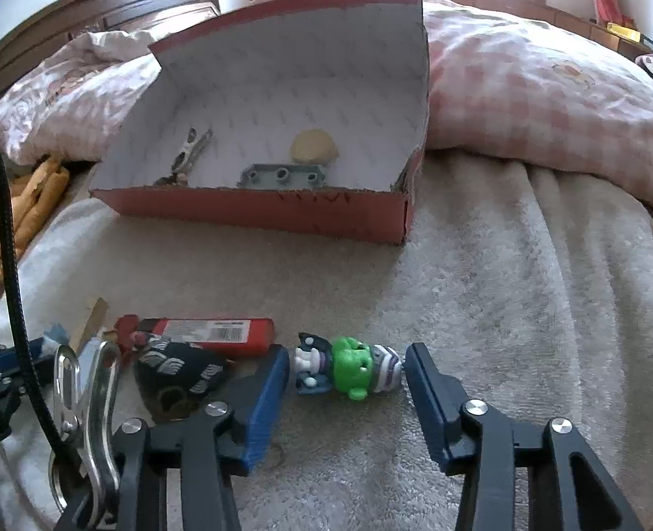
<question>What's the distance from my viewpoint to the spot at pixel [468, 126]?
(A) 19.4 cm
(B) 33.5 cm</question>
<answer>A</answer>
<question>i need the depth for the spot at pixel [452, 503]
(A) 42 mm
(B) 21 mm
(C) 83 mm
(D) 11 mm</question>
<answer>C</answer>
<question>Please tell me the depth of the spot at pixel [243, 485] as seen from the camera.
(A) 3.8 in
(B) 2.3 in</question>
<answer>A</answer>
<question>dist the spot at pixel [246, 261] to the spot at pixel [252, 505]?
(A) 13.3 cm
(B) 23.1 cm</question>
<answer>A</answer>
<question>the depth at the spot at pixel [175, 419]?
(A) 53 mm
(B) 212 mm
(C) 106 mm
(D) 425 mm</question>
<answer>C</answer>
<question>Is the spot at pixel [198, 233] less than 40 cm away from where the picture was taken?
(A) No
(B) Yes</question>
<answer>B</answer>
